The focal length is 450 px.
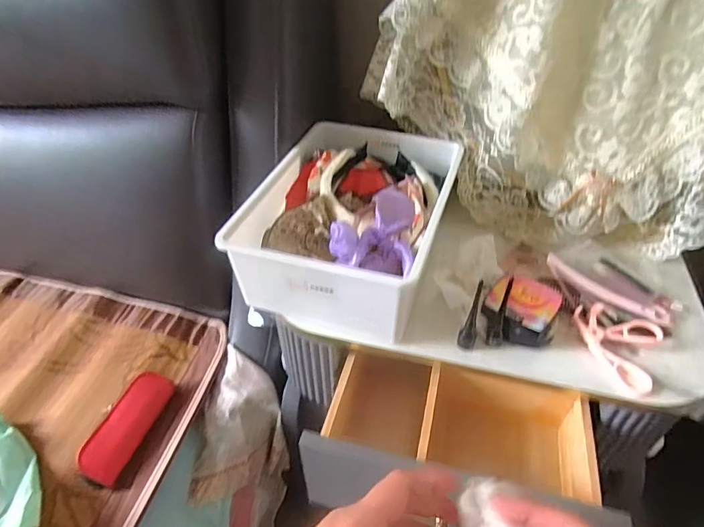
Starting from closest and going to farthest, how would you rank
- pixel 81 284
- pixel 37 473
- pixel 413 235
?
1. pixel 413 235
2. pixel 37 473
3. pixel 81 284

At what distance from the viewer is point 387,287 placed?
0.431 meters

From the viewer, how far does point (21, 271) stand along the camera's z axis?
2.724ft

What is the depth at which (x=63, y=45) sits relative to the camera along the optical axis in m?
0.539

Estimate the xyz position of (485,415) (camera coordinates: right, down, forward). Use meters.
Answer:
(0.158, 0.180, 0.537)

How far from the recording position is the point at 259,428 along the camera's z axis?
646 mm

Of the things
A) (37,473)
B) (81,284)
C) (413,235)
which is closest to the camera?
(413,235)

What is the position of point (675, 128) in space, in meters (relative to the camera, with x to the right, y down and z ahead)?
(0.369, -0.154, 0.517)

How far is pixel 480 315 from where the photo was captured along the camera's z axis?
0.485 meters

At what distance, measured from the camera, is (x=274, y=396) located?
2.140ft

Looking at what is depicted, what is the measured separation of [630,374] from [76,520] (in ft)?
2.035

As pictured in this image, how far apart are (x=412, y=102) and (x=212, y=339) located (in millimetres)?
456

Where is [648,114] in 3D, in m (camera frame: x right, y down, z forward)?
(0.342, -0.172, 0.524)

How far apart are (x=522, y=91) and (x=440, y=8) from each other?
133mm

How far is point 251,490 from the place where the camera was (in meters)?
0.631

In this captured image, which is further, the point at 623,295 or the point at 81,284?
the point at 81,284

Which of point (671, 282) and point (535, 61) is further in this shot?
point (671, 282)

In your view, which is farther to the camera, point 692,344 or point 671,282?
point 671,282

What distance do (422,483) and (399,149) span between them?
0.443 meters

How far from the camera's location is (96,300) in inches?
29.59

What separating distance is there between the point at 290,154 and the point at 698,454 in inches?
36.34

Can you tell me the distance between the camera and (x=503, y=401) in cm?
53.2

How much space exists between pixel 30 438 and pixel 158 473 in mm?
178
